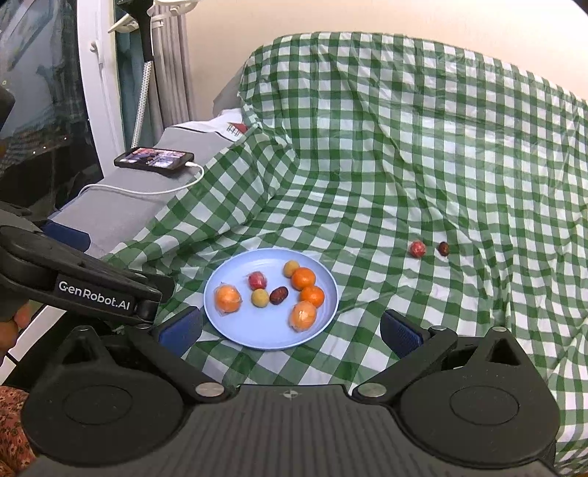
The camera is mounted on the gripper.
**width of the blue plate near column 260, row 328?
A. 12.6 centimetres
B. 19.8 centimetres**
B.

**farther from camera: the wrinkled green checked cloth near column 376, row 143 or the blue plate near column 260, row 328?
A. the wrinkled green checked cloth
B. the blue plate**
A.

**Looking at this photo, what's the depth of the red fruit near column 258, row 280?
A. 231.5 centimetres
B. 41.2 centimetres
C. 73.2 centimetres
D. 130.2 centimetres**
B.

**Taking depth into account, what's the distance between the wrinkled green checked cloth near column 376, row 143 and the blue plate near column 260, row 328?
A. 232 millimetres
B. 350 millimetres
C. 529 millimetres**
C.

